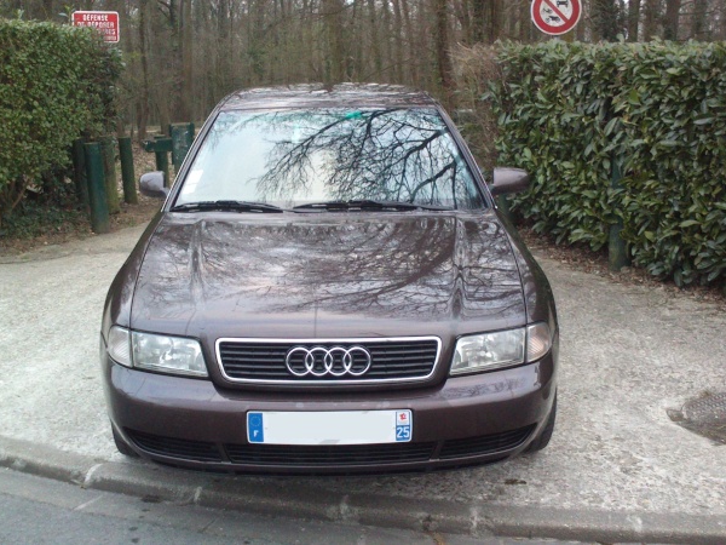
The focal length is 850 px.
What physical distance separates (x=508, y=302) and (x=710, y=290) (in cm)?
398

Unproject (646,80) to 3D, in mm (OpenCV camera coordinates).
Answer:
(2263, -1531, 6857)

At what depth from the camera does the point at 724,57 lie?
242 inches

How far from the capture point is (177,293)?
3423mm

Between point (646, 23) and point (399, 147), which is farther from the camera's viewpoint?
point (646, 23)

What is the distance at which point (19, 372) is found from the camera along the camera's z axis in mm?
5248

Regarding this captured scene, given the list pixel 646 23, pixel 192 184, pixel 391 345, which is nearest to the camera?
pixel 391 345

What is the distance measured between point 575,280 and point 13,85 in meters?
5.64

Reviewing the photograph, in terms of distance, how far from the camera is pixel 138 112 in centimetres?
3055

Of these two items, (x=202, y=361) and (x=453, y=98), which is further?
(x=453, y=98)

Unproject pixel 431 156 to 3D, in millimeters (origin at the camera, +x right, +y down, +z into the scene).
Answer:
(372, -630, 4656)

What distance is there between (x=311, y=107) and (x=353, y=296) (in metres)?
1.99

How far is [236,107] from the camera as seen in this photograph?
5088 mm

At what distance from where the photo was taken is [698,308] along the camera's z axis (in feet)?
21.3

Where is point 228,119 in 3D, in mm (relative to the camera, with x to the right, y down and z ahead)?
(-793, -899, 4985)

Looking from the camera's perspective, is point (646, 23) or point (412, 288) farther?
point (646, 23)

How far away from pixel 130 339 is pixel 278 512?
99cm

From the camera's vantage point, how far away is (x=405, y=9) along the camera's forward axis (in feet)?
79.6

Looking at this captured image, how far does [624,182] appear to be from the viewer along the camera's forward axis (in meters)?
7.15

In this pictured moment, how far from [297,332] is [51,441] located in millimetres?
1866

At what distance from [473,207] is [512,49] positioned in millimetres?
5116

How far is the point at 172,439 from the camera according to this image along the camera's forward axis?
325cm

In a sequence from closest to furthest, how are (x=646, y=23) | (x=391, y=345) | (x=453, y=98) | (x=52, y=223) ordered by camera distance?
(x=391, y=345), (x=52, y=223), (x=453, y=98), (x=646, y=23)
